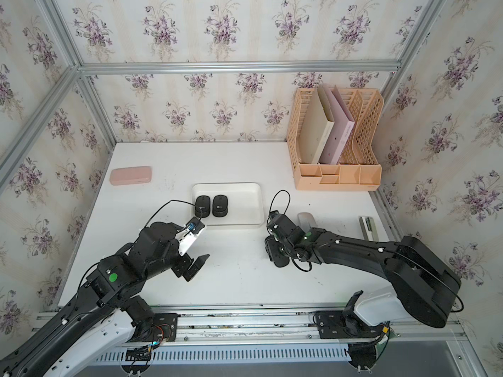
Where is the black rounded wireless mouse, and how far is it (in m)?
(219, 205), 0.970 m
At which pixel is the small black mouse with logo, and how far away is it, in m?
(203, 205), 0.979 m
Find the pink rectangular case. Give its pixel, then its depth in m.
(135, 175), 1.079 m
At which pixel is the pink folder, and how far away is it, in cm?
(344, 122), 89.4 cm
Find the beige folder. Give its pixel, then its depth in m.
(316, 120), 1.025 m
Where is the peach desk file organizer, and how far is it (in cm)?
(358, 168), 102.4 cm
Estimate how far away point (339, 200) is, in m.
1.026
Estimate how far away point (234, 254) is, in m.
0.887
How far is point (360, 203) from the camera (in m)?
1.023
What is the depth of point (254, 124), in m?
1.211
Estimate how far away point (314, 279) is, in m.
0.840
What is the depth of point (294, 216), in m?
0.982
